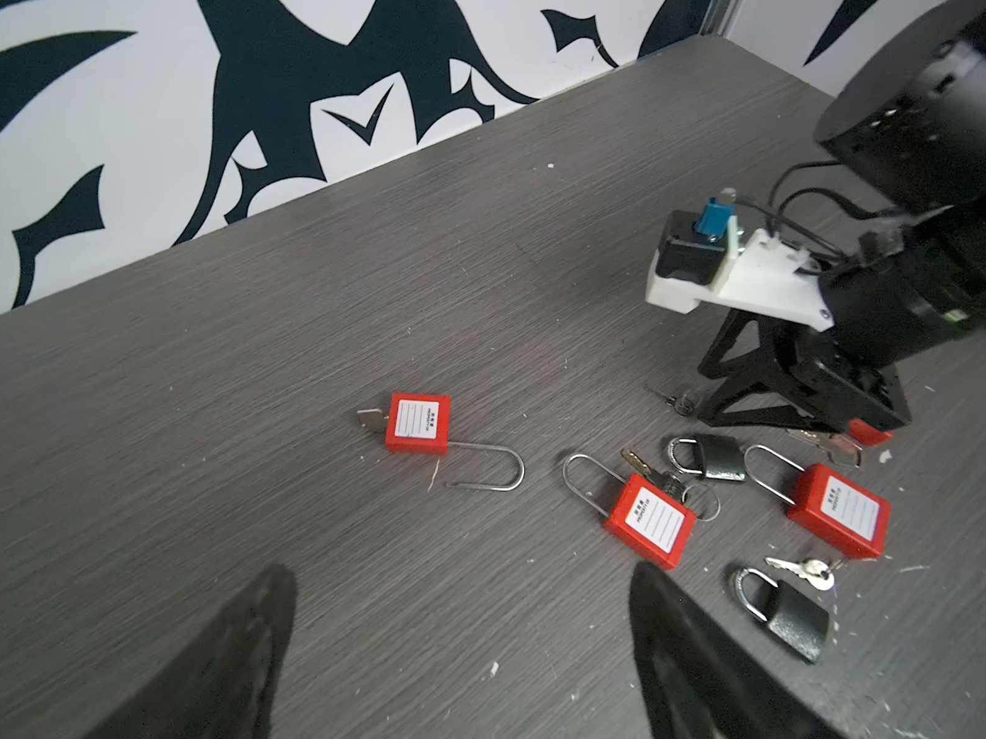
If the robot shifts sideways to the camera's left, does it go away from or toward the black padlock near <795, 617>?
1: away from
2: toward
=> 1
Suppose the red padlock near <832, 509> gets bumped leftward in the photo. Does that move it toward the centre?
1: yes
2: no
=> 1
